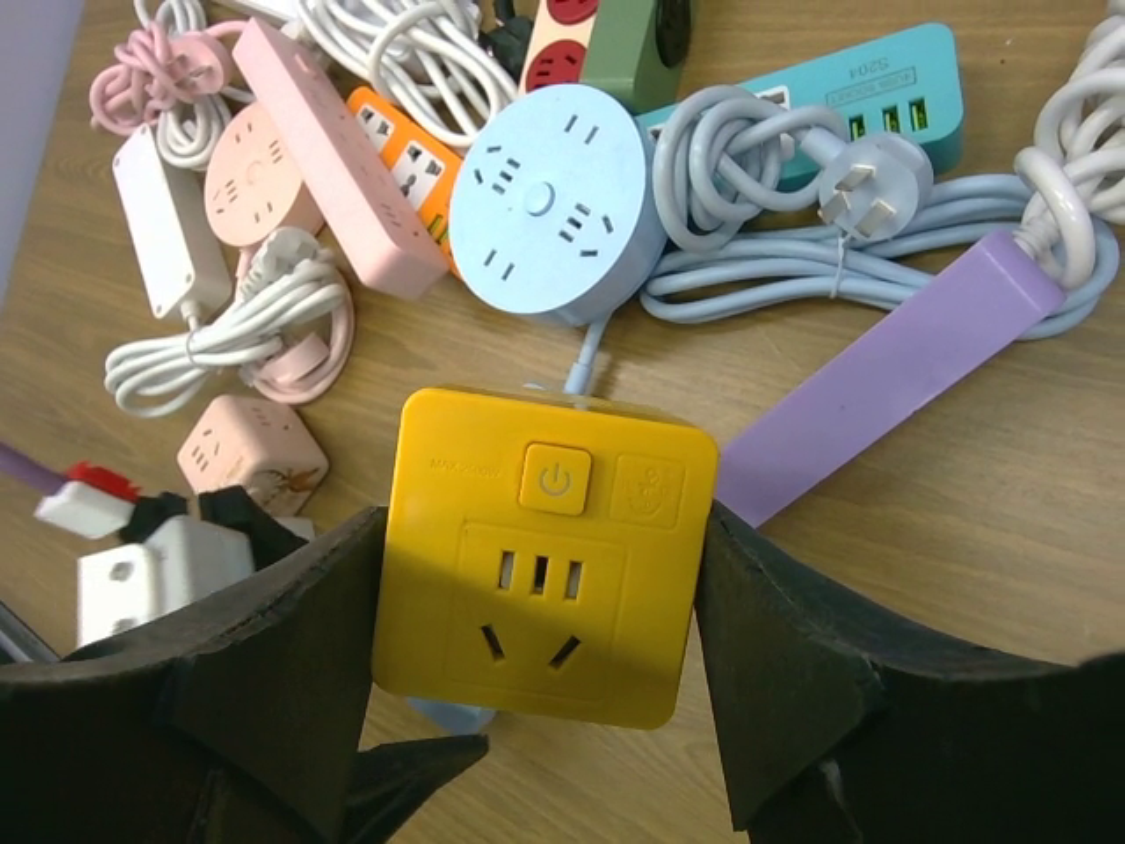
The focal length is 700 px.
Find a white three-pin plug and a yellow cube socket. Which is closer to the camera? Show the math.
White three-pin plug: at (865, 185), depth ~ 24.9 cm
Yellow cube socket: at (549, 554), depth ~ 12.6 cm
Depths: 12.6 < 24.9
Closer: yellow cube socket
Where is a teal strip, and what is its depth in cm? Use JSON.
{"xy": [862, 97], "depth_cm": 27.0}
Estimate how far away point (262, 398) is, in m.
0.468
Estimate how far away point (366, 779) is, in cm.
25.4
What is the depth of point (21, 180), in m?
0.676
